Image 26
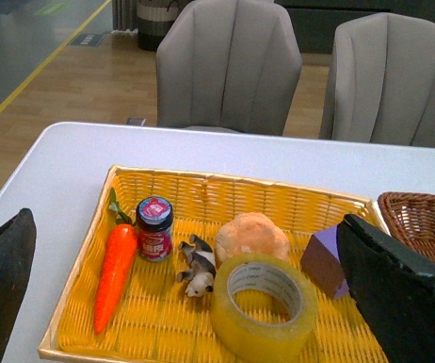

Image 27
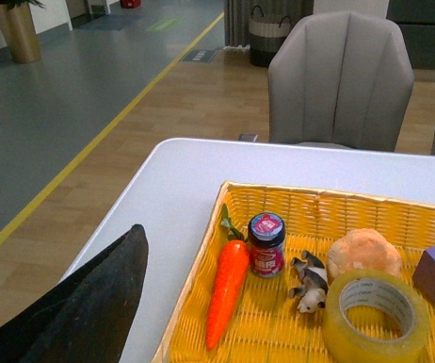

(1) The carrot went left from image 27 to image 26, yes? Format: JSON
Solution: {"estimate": "yes"}
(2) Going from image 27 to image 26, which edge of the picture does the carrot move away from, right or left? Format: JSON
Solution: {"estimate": "right"}
